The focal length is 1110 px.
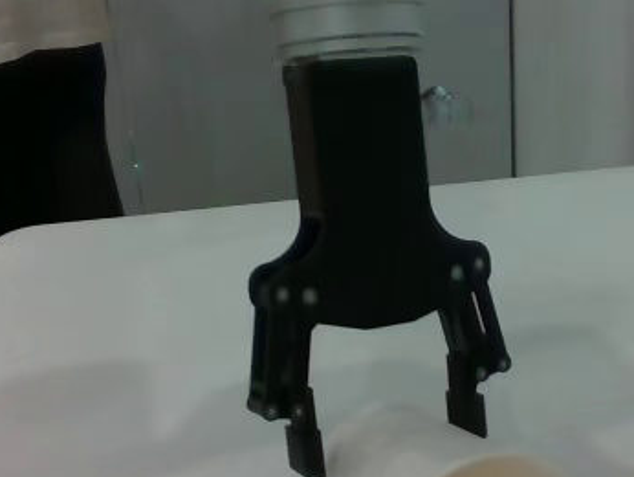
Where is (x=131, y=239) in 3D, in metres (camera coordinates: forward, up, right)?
(0.741, -0.001, -0.121)

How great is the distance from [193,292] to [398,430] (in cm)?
29.2

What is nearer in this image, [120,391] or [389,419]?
[389,419]

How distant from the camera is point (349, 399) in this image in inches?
21.21

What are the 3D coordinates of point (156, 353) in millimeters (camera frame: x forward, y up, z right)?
(594, -60, -84)

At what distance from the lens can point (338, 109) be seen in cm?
34.8

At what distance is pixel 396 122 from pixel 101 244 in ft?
1.367

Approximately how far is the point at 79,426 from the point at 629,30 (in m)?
1.078

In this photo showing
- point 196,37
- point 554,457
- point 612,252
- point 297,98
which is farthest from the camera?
point 196,37

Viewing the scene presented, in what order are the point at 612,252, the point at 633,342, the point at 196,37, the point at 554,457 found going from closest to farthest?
1. the point at 554,457
2. the point at 633,342
3. the point at 612,252
4. the point at 196,37

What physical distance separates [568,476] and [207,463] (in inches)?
6.23

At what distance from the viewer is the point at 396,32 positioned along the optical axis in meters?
0.344

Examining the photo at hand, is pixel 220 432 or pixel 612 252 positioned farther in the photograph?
pixel 612 252

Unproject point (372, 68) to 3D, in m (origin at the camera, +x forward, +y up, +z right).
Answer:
(0.346, 0.053, 0.017)

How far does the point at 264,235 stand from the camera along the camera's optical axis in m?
0.734

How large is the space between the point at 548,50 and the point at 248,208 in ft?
3.546

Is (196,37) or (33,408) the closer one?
(33,408)

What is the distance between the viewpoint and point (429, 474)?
0.359m

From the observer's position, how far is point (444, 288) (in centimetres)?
37.8

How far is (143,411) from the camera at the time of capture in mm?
539

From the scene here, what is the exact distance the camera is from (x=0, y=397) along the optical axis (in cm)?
56.2

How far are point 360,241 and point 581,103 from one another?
132.8 cm

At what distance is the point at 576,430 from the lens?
1.650ft
